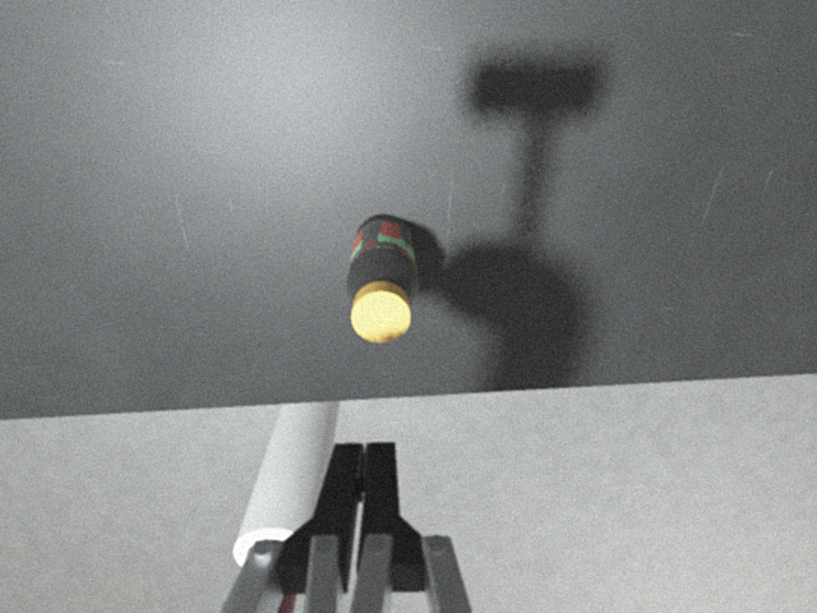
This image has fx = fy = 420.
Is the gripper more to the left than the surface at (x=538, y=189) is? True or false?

true

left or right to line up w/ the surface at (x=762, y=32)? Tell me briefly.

Right, no doubt.

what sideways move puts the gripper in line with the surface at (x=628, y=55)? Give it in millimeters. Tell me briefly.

About 157 millimetres to the right.

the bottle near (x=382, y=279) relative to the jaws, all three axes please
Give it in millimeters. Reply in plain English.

Should be 1 millimetre to the right, 20 millimetres up and 105 millimetres forward.

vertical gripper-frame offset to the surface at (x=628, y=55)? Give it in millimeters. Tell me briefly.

A correction of 131 millimetres up.

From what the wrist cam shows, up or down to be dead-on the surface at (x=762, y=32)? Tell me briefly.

In the picture, up.

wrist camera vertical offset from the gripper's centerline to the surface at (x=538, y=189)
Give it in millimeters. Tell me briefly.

Target offset 46 millimetres up.

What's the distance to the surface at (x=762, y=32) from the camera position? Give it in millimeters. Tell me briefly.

It's 270 millimetres away.

